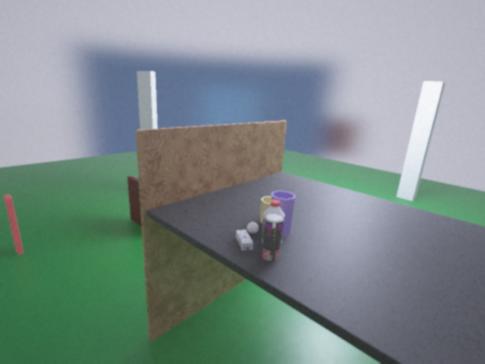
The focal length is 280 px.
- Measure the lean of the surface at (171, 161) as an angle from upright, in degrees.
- 0°
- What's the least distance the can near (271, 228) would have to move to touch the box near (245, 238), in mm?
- 38 mm
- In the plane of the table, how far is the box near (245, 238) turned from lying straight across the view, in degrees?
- 75°
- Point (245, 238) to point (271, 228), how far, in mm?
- 139 mm
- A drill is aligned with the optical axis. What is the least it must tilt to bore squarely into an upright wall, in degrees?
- 18°
